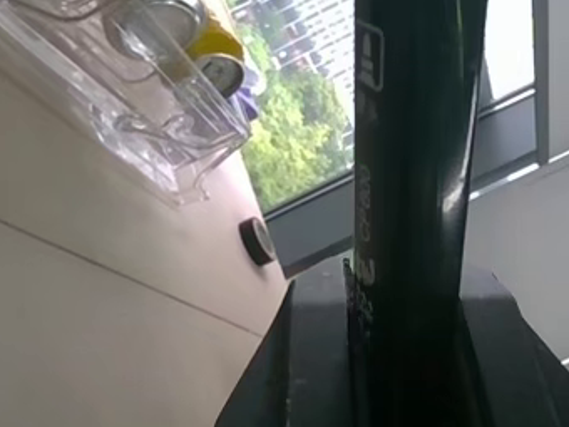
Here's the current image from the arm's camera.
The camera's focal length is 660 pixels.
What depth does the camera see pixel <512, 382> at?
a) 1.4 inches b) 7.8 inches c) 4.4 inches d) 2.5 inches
d
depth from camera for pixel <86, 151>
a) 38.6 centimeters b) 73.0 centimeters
a
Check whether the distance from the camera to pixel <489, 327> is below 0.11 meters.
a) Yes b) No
a
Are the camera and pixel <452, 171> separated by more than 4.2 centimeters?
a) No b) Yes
b
